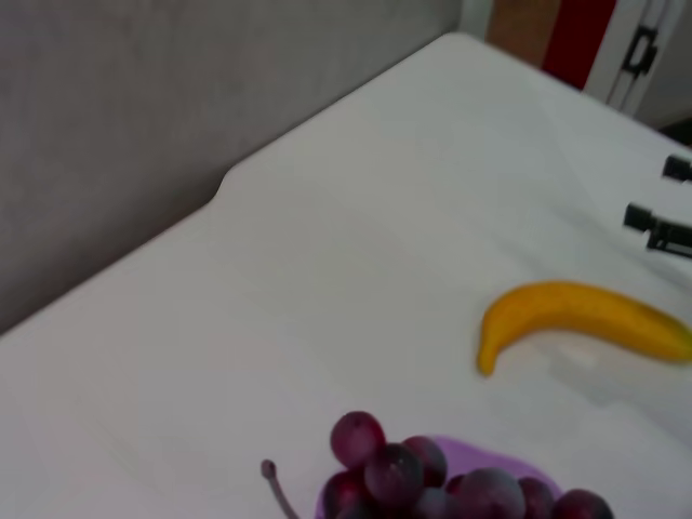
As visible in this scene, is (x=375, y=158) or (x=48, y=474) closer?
(x=48, y=474)

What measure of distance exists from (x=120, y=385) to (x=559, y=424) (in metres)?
0.35

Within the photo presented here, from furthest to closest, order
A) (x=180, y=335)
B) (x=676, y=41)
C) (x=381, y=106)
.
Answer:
(x=676, y=41)
(x=381, y=106)
(x=180, y=335)

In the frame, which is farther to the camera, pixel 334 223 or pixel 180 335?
pixel 334 223

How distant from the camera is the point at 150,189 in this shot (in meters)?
0.62

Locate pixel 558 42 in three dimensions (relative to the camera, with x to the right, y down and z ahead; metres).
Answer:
(0.465, -0.466, 1.408)

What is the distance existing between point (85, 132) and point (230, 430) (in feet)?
0.87

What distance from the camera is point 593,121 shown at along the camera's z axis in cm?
76.2

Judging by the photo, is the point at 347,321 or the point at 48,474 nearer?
the point at 48,474

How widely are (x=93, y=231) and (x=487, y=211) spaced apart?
0.38m

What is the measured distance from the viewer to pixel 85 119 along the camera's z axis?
1.733 ft

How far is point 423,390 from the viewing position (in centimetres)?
53.8

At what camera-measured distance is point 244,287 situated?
60.3cm

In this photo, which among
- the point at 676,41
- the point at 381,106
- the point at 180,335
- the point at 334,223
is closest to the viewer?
the point at 180,335

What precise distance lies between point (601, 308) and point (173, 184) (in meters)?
0.41

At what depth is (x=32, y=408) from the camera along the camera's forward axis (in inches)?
20.64

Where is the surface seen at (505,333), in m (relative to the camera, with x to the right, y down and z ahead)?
(0.139, 0.059, 0.550)

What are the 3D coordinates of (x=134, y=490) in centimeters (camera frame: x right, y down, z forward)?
(-14.9, 16.7, 48.6)

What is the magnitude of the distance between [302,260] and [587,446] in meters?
0.29

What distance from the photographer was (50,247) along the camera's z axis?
1.899ft

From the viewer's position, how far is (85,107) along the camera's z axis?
1.714 feet

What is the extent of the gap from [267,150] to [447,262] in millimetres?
236

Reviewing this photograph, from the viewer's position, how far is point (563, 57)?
1.41 meters
